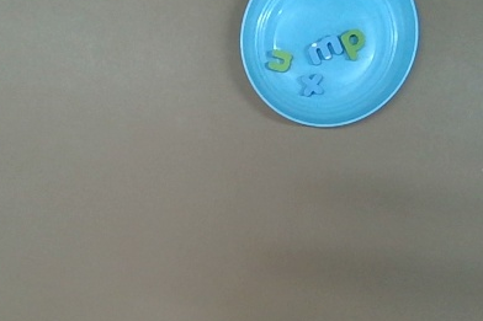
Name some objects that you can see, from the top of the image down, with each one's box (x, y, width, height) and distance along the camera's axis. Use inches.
- green letter p: [340, 30, 25, 30], 22.0 in
- blue letter x: [301, 74, 23, 23], 22.4 in

